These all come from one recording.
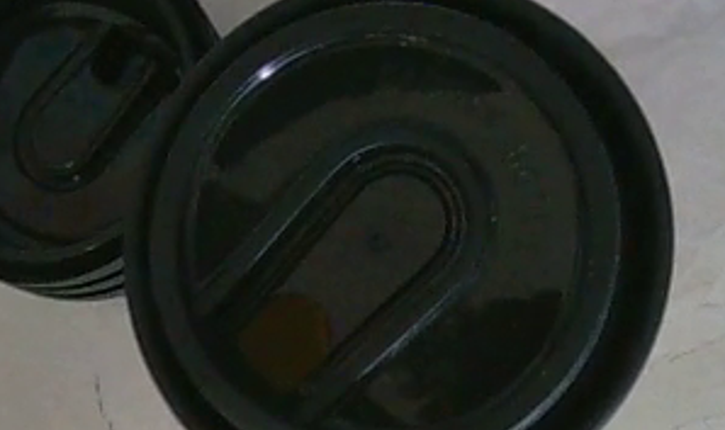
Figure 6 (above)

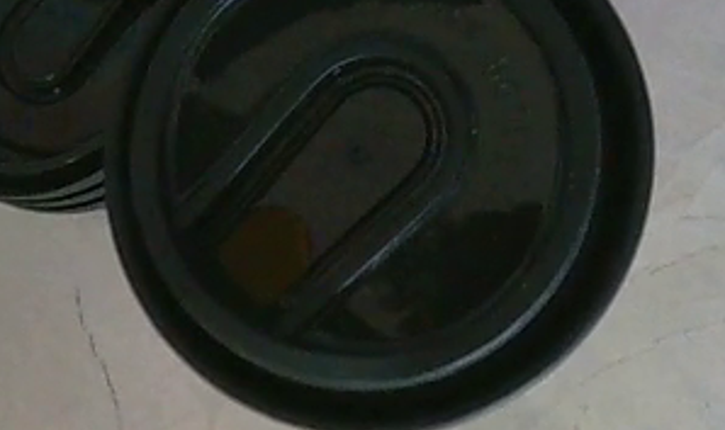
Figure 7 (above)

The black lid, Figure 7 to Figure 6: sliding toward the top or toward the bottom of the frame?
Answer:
Toward the bottom.
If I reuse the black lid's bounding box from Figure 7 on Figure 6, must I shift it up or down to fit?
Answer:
Down.
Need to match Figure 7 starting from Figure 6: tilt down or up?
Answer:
Down.
